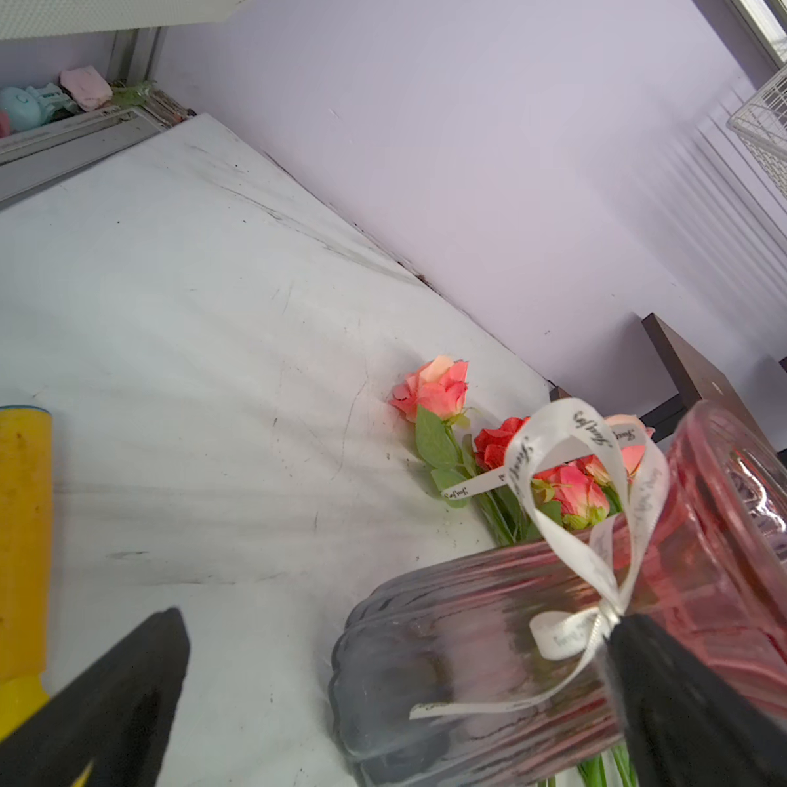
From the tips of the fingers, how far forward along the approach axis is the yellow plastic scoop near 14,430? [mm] approx. 96 millimeters
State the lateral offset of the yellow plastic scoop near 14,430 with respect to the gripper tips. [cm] left by 16.4 centimeters
